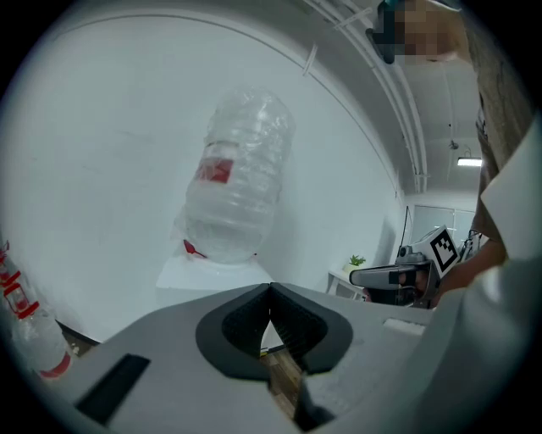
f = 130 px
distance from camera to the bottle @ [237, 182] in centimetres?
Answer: around 27.2 centimetres
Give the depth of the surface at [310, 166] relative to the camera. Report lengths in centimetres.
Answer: around 70.8 centimetres
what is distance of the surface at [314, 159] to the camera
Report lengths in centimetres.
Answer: around 71.9 centimetres
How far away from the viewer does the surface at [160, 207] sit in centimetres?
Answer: around 38.4 centimetres
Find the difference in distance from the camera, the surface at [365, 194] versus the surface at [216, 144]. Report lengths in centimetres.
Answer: around 83.6 centimetres
